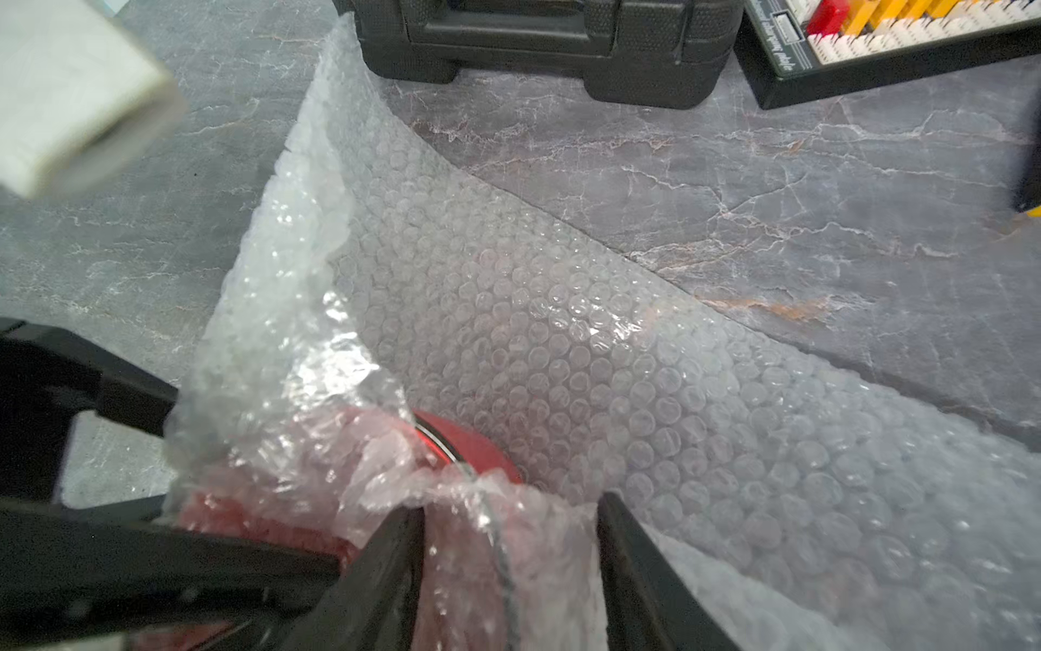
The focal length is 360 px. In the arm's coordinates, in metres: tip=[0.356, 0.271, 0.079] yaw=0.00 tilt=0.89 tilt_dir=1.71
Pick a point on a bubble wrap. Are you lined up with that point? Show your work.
Bubble wrap: pixel (446, 297)
Going straight down, the gripper lands at: (541, 509)
Error right in the picture ≈ -0.048 m
Error up in the picture ≈ 0.095 m
Picture right, in the arm's axes = (cos(yaw), sin(yaw)) = (cos(0.00), sin(0.00)) = (1.000, 0.000)
Picture up, in the arm's axes = (-sin(yaw), cos(yaw)) = (0.000, 1.000)
Move = error right · picture right + error up · picture up = -0.048 · (1.000, 0.000) + 0.095 · (0.000, 1.000) = (-0.048, 0.095) m
New position = tip + move = (0.356, 0.271) + (-0.048, 0.095) = (0.308, 0.366) m
Distance to move = √((-0.048)² + 0.095²) = 0.106 m
Lined up (within 0.02 m)? 0.106 ≥ 0.02, so no
